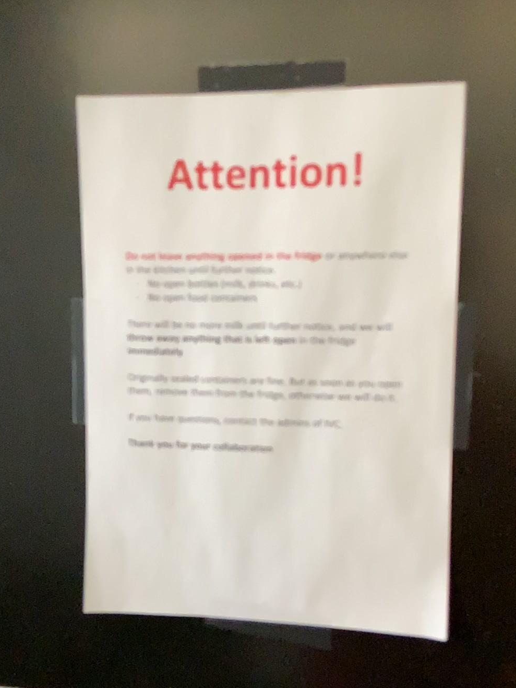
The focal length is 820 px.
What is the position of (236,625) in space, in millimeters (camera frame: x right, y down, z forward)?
(-13, 166, 478)

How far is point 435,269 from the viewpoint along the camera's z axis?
1.45 ft

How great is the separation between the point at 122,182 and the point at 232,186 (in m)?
0.06

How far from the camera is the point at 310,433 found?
0.46 m

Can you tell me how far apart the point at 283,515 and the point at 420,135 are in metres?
0.22

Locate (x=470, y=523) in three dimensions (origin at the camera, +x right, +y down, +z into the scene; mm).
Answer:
(117, 98, 448)

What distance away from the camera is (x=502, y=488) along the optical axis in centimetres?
44

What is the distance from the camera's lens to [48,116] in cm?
48

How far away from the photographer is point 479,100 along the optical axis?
434mm

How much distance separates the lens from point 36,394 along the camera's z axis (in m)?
0.49

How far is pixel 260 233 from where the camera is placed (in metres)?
0.46

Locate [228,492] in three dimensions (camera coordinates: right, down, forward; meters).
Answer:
(-0.02, 0.09, 0.47)

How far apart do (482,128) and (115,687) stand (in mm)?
387

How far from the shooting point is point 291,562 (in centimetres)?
47

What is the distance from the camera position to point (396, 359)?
450 mm

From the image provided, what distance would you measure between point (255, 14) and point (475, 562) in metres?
0.32

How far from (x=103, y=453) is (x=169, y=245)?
0.13 m

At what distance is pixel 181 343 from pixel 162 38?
0.17 meters
